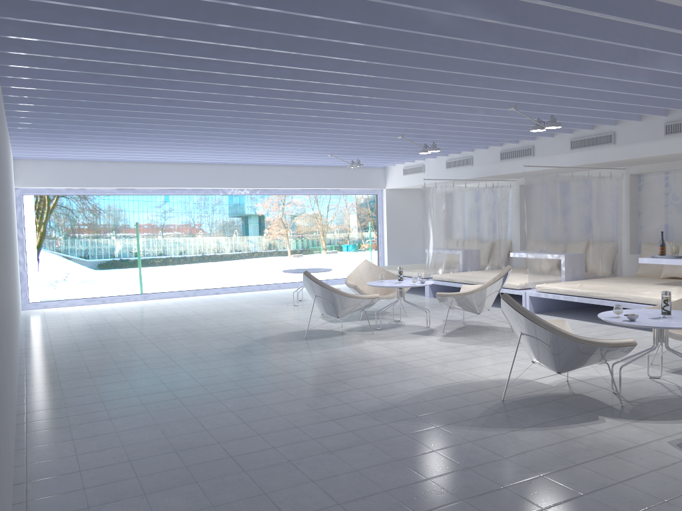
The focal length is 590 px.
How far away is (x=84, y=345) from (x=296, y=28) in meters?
4.56

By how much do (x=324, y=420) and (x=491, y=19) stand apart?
106 inches

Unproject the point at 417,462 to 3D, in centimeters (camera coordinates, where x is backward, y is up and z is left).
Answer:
(-311, -109, -41)

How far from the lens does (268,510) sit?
264 cm

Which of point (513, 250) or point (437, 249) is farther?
point (513, 250)

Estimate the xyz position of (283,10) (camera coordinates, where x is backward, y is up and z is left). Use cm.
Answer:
(-326, 135, 32)

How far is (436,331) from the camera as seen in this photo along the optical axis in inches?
268

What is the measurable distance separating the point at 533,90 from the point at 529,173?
13.9 ft

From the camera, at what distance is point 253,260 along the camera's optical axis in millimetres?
13222

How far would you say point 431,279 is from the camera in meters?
9.84

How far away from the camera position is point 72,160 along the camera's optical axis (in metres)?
9.81

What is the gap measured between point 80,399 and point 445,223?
22.5 ft

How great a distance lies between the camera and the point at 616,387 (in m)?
3.98

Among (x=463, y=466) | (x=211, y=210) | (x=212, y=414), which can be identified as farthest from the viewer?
(x=211, y=210)

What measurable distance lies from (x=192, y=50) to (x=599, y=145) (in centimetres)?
593

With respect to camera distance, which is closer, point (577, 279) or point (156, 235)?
point (577, 279)

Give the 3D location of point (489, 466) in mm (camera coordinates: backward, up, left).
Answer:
(-3048, -1088, -768)

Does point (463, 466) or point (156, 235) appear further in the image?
point (156, 235)

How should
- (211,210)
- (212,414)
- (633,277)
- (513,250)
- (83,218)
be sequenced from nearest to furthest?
(212,414) < (633,277) < (513,250) < (83,218) < (211,210)

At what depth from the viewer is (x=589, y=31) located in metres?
3.90

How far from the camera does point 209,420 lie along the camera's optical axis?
3.88 metres

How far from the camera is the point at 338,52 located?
13.8 feet

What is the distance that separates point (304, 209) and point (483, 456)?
1093 cm
